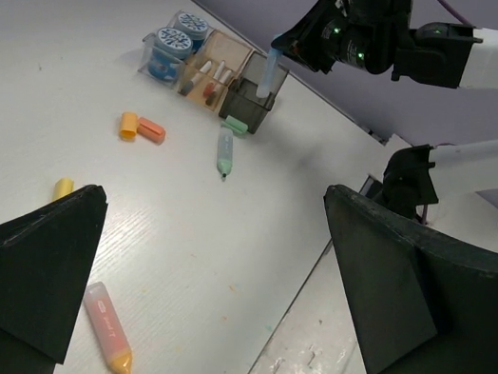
**Question:** I want to know the distance between the gripper fingertips and the pink-orange highlighter.
**Answer:** roughly 0.291 m

